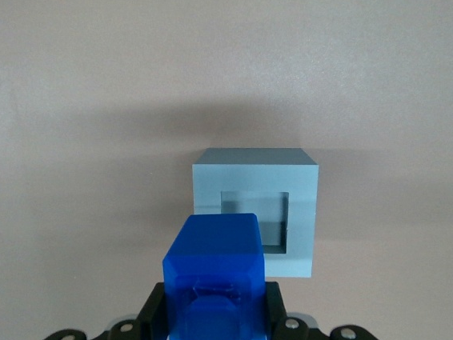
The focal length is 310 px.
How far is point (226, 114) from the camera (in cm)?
28.9
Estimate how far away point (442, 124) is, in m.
0.284
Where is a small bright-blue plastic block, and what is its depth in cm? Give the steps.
Location: (213, 263)
Endpoints: (164, 285), (264, 279)
Size in the image = √((264 − 164)² + (285 − 279)²) = 100 px
Actual size ≈ 4.4 cm
Depth = focal length × actual size / size in the image = 310 × 4.4 / 100 = 13.6 cm
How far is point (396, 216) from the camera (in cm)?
30.9
